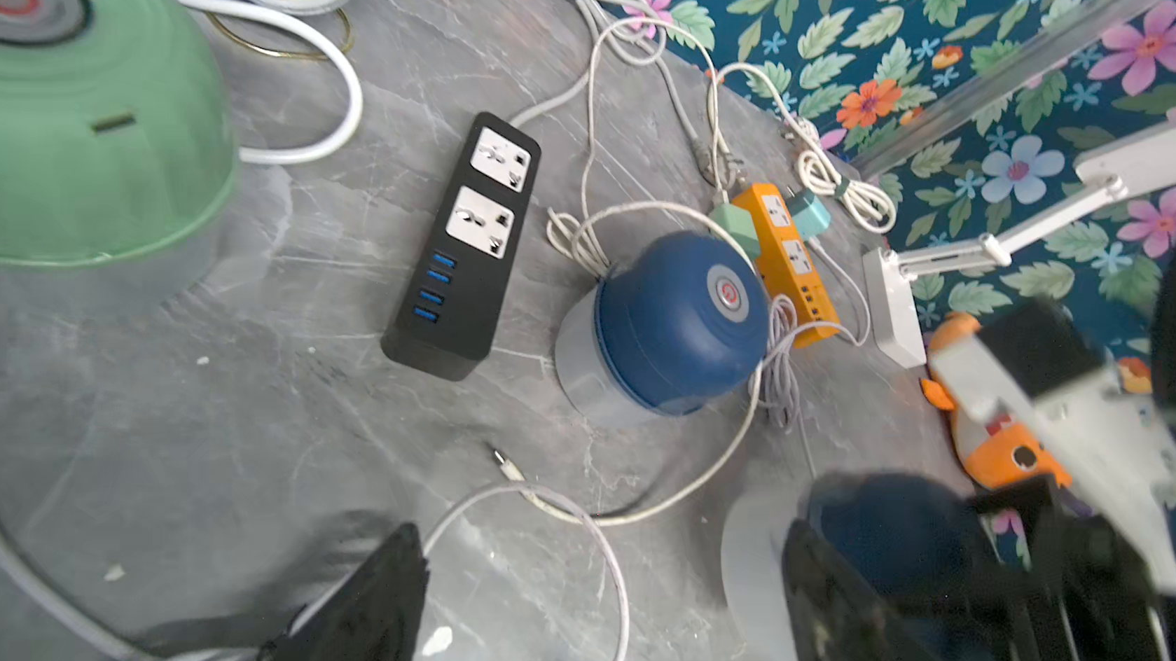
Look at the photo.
**Suppose the camera were aimed squarely at the orange plush toy. Which way, left or right, should it pan to center the orange power strip near (786, 268)?**
left

**In top-left-origin pixel coordinates, would checking whether the y of the orange power strip near (786, 268) exceeds the y of the orange plush toy return true?**
no

**From the camera's view, which of right or left makes the statement 'the orange plush toy lies to the ___ of the black power strip near (441, 332)' untrue?**
left

**Would light from a torch held at the black power strip near (441, 332) have to travel left or right across the picture to reach the orange power strip near (786, 268)?**
right

**If the orange plush toy and the black power strip near (441, 332) swapped places, would the orange plush toy look bigger to the camera afterward?**
yes

